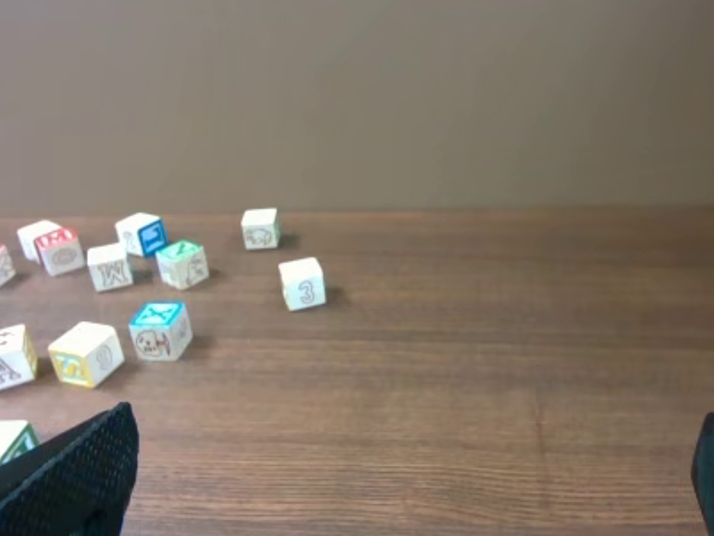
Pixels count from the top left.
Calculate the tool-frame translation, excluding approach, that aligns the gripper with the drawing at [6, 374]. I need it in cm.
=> Left 27.2 cm, then down 17.4 cm.
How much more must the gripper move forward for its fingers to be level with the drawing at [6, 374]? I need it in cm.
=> Approximately 23.0 cm.
